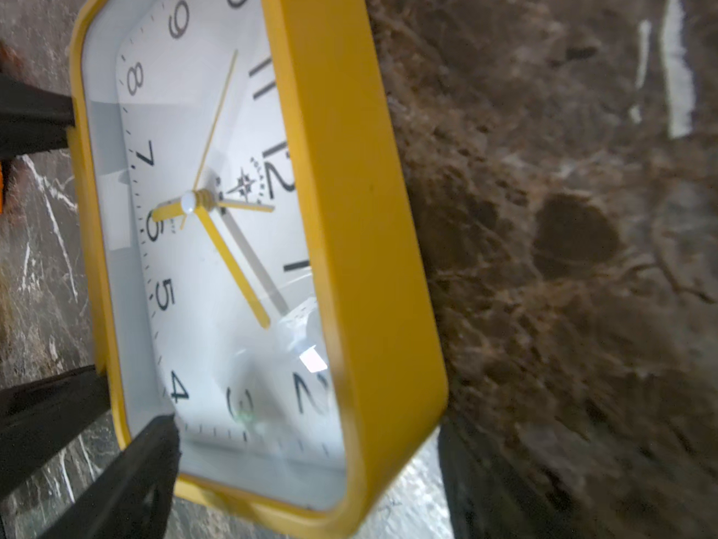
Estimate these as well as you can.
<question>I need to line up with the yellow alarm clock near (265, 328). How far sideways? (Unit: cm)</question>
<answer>left 1.1</answer>
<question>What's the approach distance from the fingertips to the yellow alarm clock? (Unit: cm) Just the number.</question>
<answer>1.2</answer>
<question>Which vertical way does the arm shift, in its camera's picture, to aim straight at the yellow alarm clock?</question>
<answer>up</answer>
